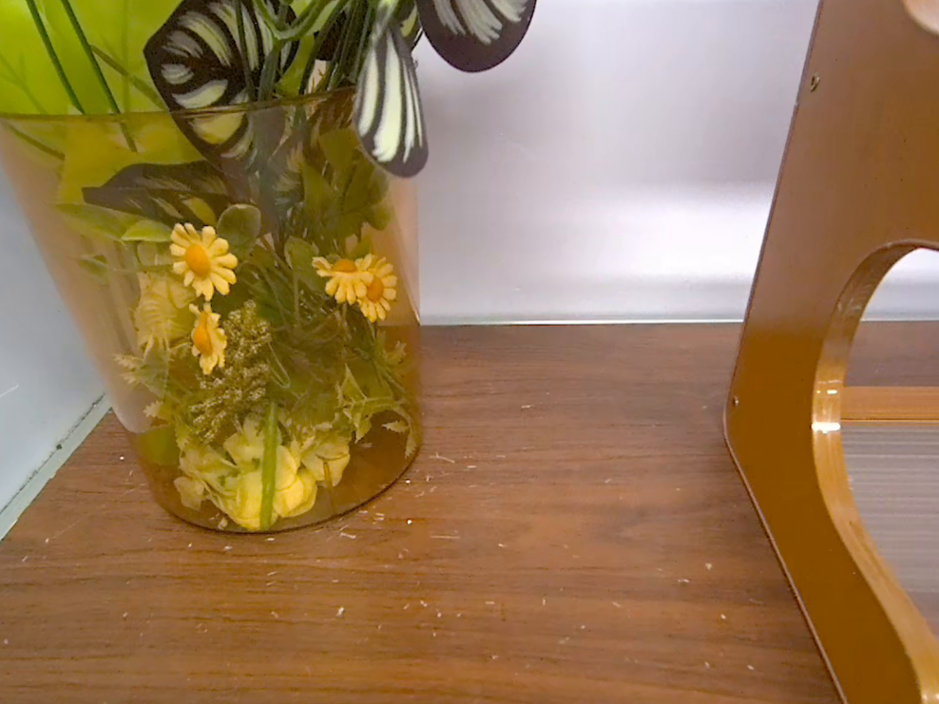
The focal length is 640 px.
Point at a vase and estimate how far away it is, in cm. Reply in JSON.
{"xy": [221, 228], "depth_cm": 22.4}
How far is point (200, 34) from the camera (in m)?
0.185
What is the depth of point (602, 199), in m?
0.440
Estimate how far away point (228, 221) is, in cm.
22.4
